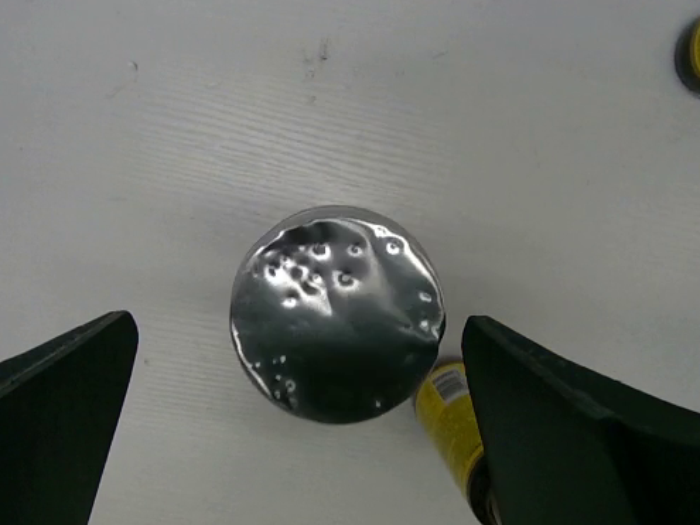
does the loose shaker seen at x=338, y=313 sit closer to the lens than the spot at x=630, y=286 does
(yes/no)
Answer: Yes.
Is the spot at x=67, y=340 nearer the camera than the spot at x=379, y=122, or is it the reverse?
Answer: spot at x=67, y=340
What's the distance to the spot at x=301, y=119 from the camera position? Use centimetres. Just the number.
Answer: 28.0
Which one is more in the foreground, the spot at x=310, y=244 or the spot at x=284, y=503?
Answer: spot at x=310, y=244
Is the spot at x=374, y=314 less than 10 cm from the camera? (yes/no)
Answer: No.
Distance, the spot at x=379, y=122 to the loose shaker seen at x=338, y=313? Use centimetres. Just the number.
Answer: 16.8
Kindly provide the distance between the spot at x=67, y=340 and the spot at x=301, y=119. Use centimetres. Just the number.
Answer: 19.1
